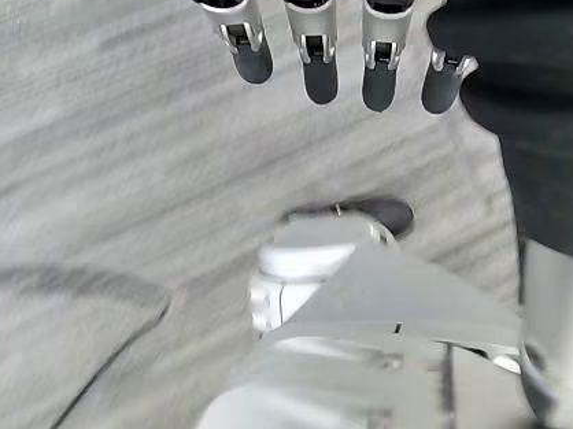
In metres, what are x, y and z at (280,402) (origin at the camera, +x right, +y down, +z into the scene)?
(-0.001, 0.054, 0.128)

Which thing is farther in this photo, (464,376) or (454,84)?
(454,84)

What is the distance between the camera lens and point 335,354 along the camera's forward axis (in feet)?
0.469

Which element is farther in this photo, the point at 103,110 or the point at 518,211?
the point at 103,110

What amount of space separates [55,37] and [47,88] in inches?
2.88

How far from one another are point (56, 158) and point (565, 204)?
670 mm

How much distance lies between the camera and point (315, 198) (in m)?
0.605

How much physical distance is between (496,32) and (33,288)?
0.671 meters

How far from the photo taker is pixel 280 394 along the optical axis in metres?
0.131

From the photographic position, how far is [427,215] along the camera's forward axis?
1.951 ft

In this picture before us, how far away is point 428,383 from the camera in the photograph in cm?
12.2

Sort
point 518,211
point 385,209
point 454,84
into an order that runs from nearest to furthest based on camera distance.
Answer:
point 518,211
point 454,84
point 385,209

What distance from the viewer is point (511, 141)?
2.23 inches

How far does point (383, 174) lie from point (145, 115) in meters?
0.341

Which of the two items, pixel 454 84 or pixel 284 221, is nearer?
pixel 454 84

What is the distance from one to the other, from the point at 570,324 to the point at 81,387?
643 mm

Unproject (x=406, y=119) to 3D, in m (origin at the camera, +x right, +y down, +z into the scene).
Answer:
(0.176, -0.141, 0.611)

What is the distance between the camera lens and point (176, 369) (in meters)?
0.593

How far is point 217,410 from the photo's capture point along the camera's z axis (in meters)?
0.150

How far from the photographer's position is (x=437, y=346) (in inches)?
5.53

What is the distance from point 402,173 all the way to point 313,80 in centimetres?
43.7

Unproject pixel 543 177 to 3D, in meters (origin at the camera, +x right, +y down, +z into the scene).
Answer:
(0.036, -0.005, 0.056)

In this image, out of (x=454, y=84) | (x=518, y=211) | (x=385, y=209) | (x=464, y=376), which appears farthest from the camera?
(x=385, y=209)
